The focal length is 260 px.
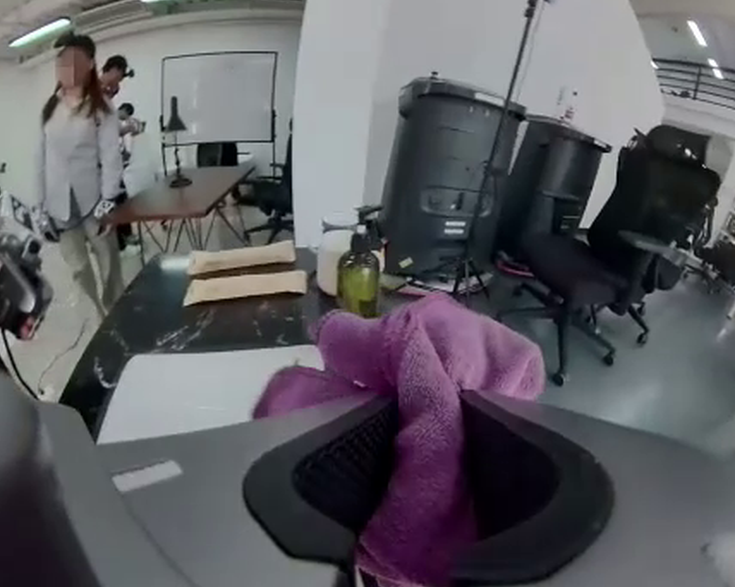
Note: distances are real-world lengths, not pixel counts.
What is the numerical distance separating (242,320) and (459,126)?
102.5 cm

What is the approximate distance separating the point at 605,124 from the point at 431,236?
1852mm

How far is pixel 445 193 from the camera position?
105.7 centimetres

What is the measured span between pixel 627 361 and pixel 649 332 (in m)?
0.487

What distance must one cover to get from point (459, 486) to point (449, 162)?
1.132 m

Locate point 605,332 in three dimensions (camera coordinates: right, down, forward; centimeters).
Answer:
(133.9, 26.6, 110.5)

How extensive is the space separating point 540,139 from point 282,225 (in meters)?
2.057

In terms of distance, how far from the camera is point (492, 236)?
1.241 meters

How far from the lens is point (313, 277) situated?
506 millimetres

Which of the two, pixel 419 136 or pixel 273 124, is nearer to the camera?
pixel 419 136

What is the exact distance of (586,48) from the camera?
3.048ft

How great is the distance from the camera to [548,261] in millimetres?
861

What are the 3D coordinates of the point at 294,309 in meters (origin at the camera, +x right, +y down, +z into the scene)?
(-0.120, 0.027, 0.436)

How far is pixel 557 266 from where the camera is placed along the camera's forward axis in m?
0.824

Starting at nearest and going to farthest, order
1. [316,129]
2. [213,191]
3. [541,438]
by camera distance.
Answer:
[541,438] < [316,129] < [213,191]

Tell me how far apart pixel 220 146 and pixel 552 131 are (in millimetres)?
2961

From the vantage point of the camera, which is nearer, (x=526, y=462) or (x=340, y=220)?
(x=526, y=462)

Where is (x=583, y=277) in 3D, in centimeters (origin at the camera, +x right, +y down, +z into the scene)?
(79.4, -4.4, 75.7)

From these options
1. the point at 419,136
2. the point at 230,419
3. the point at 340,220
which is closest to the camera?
the point at 230,419

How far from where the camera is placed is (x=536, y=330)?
45.16 inches

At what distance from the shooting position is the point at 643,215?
0.682 m

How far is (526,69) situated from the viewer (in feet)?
3.302
